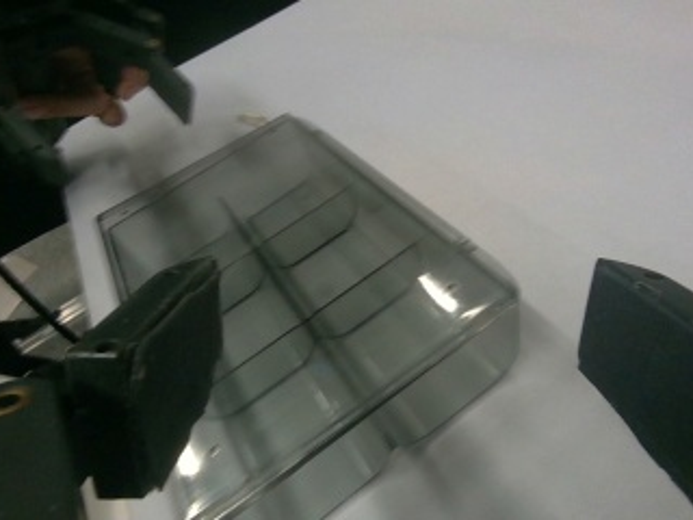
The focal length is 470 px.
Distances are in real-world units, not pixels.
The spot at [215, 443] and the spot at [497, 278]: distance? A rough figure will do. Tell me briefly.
Somewhere around 14 cm.

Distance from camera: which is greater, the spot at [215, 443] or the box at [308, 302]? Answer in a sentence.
The box at [308, 302] is more distant.

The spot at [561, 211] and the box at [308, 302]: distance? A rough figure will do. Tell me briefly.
Roughly 13 cm.

